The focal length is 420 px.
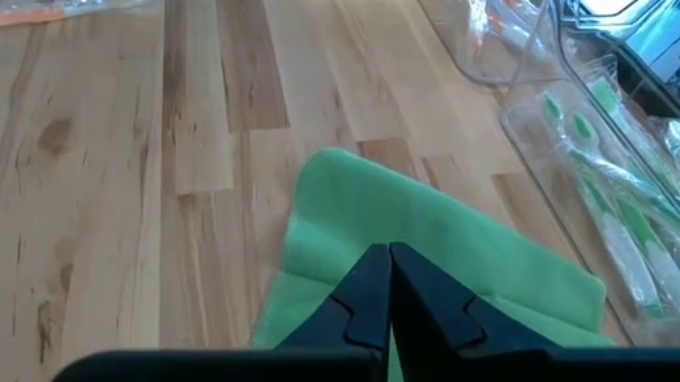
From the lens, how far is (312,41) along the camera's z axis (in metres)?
0.369

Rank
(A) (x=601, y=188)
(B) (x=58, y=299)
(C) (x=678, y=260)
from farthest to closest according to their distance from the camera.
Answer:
1. (A) (x=601, y=188)
2. (C) (x=678, y=260)
3. (B) (x=58, y=299)

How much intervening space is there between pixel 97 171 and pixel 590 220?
1.069ft

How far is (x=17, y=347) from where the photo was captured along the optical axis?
0.203 metres

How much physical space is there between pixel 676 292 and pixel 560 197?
0.289ft

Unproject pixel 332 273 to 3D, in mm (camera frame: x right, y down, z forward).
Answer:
(-4, 45, 235)

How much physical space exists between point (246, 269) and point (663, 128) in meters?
0.347

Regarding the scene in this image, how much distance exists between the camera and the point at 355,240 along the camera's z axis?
248 millimetres

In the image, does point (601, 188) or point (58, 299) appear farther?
point (601, 188)

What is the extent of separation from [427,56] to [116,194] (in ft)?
0.898

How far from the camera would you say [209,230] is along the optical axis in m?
0.250

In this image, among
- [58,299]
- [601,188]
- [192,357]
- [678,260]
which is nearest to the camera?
[192,357]

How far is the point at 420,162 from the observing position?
0.301 m

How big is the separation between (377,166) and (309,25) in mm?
179

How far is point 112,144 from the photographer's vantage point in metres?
0.279

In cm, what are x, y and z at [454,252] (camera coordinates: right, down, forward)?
(6.4, 3.4, 23.5)

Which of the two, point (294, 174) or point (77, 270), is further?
point (294, 174)

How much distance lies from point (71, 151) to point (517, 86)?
0.344 meters

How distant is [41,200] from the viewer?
0.249 meters

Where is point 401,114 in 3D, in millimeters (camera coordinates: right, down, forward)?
(48, -60, 328)

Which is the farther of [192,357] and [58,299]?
[58,299]

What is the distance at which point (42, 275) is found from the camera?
223 mm

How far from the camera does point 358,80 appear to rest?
1.136 ft
